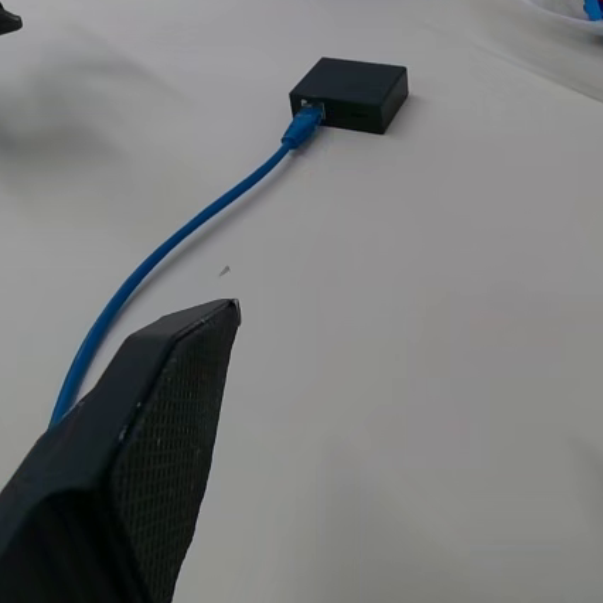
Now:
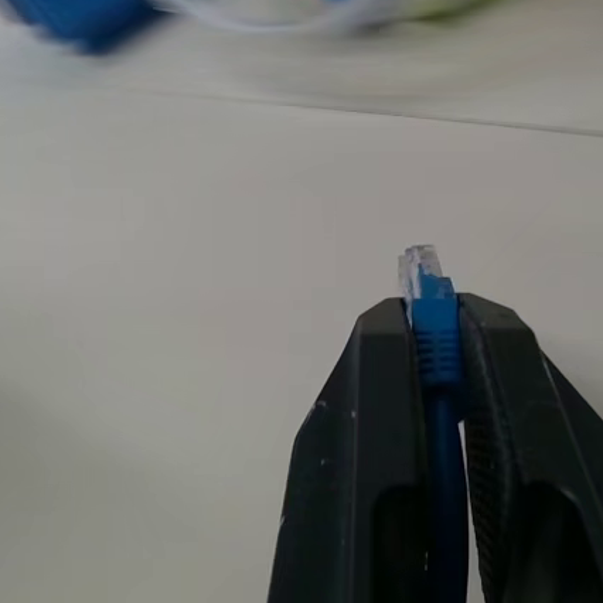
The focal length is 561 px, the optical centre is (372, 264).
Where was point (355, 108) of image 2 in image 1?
[583, 90]
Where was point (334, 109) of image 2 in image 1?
[566, 86]
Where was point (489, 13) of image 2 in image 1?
out of view
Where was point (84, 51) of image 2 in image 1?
out of view
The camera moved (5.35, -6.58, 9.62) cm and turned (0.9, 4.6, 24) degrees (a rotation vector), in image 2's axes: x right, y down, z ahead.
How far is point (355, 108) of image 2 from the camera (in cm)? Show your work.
Match in image 1: (583, 90)
Lens distortion: small
With the camera's turn undone = (583, 90) rotated by (-0.9, -4.6, -24) degrees = (449, 43)
Shift in x = 449 - 355 = 94 px
Pixels from centre = 449 - 372 = 77 px
Depth = (focal length * move right - pixels from centre * move ahead) / shift = (561 * 5.35 - 77 * 9.62) / 94 = (3001.35 - 740.74) / 94 = 2260.61 / 94 = 24.0 cm
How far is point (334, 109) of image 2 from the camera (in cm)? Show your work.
Match in image 1: (566, 86)
Lens distortion: small
With the camera's turn undone = (566, 86) rotated by (-0.9, -4.6, -24) degrees = (433, 46)
Shift in x = 433 - 334 = 99 px
Pixels from centre = 433 - 372 = 61 px
Depth = (focal length * move right - pixels from centre * move ahead) / shift = (561 * 5.35 - 61 * 9.62) / 99 = (3001.35 - 586.82) / 99 = 2414.53 / 99 = 24.4 cm
